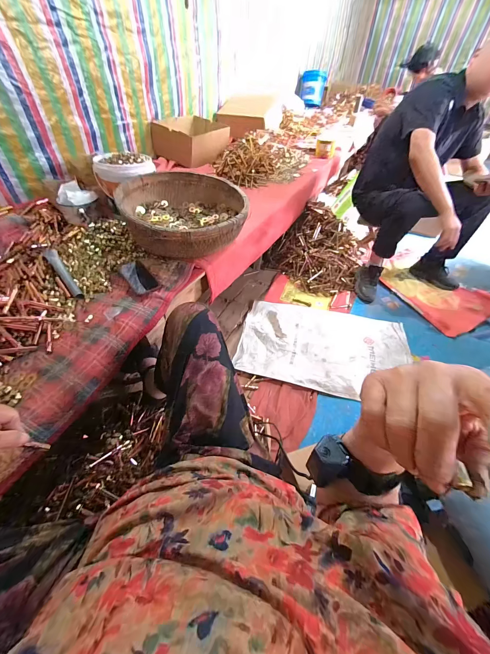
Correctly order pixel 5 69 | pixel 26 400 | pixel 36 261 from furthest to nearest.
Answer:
pixel 5 69, pixel 36 261, pixel 26 400

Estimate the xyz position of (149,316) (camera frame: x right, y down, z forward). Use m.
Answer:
(-0.260, -0.029, 0.699)

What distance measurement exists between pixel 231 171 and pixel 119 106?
650mm

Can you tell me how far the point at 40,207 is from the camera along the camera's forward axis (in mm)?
1072

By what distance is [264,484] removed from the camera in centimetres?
40.6

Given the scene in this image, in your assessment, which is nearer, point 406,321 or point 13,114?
point 13,114

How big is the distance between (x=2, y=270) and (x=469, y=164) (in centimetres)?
201.0

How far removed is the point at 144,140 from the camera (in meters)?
1.53

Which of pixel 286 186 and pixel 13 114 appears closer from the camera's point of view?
pixel 13 114

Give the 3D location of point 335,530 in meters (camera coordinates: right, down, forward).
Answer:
(0.079, 0.177, 0.222)

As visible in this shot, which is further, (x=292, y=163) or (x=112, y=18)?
(x=292, y=163)

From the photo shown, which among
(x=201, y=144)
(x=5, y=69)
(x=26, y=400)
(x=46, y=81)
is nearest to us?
(x=26, y=400)

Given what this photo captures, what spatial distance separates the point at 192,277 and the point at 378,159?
3.979 feet

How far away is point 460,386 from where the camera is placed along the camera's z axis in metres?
0.17

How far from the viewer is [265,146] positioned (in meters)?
1.47

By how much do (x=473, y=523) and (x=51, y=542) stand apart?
0.74 meters

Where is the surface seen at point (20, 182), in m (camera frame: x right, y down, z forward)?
(-0.963, -0.619, 1.095)

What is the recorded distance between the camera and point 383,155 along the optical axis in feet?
4.20

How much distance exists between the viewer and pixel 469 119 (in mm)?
1145

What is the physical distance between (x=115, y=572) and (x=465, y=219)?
188.1 centimetres

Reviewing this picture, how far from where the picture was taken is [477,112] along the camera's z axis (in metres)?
1.12

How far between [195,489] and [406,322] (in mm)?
1415

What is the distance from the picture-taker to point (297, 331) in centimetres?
128.5
